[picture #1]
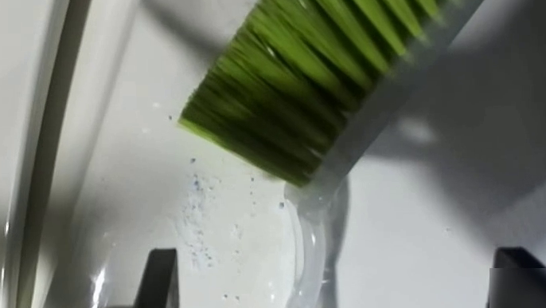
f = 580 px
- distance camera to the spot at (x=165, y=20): 22.2 cm
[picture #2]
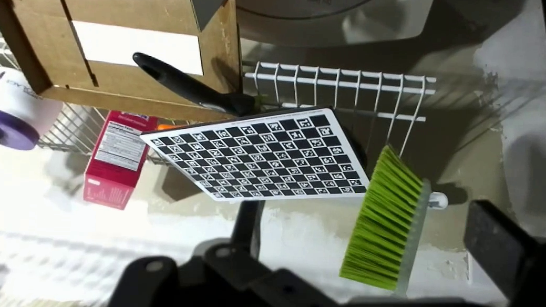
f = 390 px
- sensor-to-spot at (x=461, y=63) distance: 87.0 cm
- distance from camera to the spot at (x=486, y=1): 96.0 cm
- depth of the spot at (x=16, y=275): 74.7 cm
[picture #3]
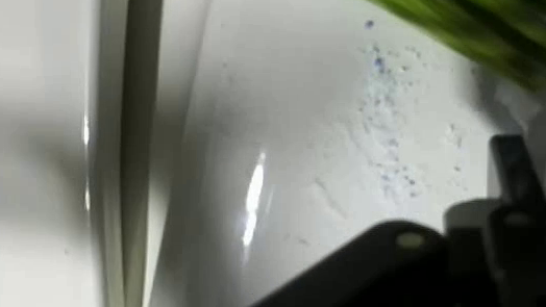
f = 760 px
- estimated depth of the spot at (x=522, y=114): 17.2 cm
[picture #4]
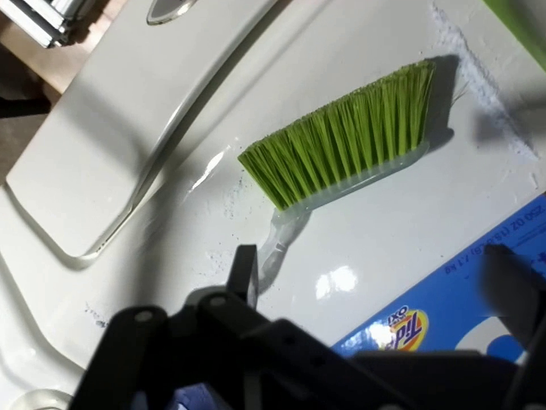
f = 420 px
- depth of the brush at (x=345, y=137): 27.4 cm
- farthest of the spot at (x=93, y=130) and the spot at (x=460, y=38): the spot at (x=93, y=130)
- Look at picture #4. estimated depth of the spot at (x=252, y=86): 30.8 cm
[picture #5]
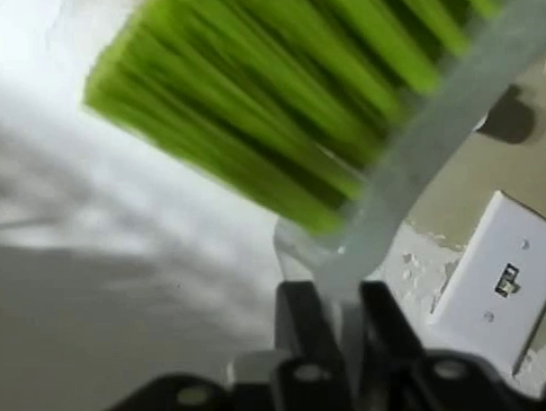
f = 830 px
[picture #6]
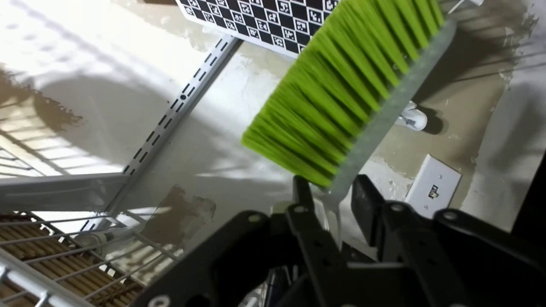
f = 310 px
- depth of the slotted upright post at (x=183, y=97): 51.4 cm
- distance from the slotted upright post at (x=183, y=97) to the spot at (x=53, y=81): 21.4 cm
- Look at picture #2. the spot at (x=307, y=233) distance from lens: 71.7 cm
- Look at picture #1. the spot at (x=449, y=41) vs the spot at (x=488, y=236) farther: the spot at (x=488, y=236)
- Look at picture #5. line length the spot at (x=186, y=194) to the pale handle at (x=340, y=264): 40.6 cm
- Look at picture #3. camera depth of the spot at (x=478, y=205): 14.4 cm
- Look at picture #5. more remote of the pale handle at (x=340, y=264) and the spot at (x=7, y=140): the spot at (x=7, y=140)
